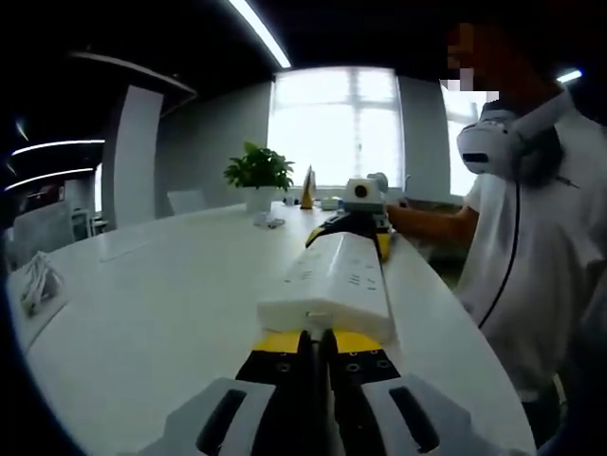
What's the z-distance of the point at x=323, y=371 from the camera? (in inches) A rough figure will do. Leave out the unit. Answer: 4
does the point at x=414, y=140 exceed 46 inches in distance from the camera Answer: yes
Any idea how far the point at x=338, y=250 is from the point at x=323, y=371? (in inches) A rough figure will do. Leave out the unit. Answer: 5
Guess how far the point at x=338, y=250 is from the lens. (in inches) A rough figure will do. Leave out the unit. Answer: 8
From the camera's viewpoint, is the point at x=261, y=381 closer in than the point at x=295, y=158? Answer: yes
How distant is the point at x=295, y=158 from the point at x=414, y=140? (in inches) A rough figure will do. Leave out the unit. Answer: 61
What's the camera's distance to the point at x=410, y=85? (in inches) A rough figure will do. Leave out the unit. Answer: 74
